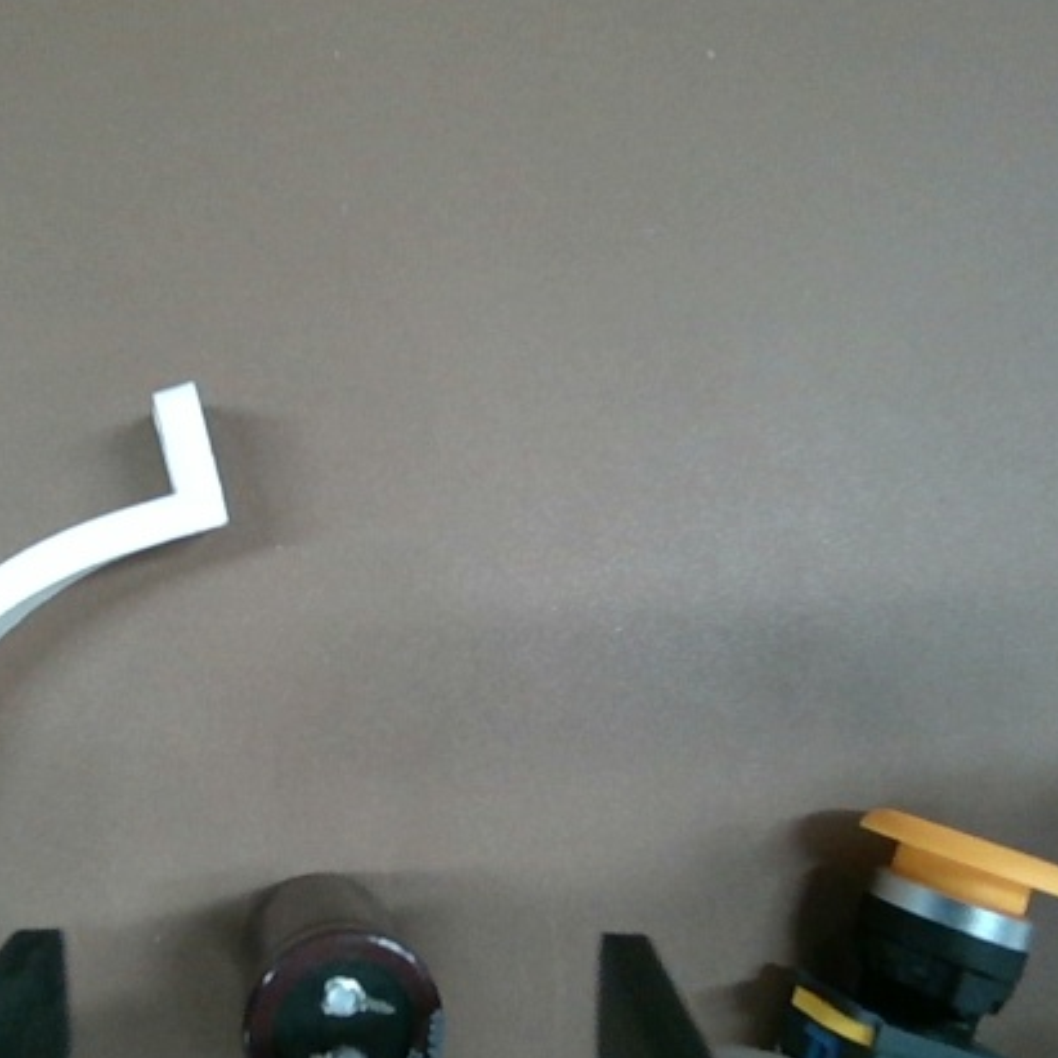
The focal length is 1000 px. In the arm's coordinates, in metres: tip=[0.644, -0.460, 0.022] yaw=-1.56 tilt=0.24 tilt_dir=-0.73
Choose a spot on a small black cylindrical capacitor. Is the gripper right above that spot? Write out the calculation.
Small black cylindrical capacitor: at (343, 1020)
Spot straight below the gripper: (331, 998)
Offset right in the picture ≈ 0.000 m
Offset up in the picture ≈ 0.002 m
Picture right, in the arm's axes = (cos(yaw), sin(yaw)) = (cos(-1.56), sin(-1.56)) = (0.011, -1.000)
Picture up, in the arm's axes = (-sin(yaw), cos(yaw)) = (1.000, 0.011)
Move = offset right × picture right + offset up × picture up = 0.000 × (0.011, -1.000) + 0.002 × (1.000, 0.011) = (0.002, 0.000) m
Target = tip + move = (0.644, -0.460) + (0.002, 0.000) = (0.646, -0.460) m
Distance to move = √(0.002² + 0.000²) = 0.002 m
Lined up (within 0.02 m)? 0.002 < 0.02, so yes
